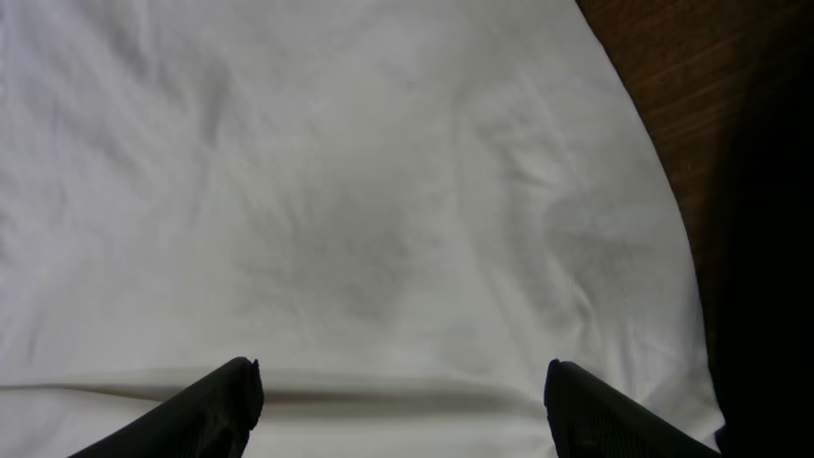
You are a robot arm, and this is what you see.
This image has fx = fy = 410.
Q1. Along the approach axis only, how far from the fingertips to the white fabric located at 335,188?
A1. 8.9 cm

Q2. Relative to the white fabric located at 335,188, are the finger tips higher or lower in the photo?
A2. lower

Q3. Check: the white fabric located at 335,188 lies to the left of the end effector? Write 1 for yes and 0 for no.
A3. 1

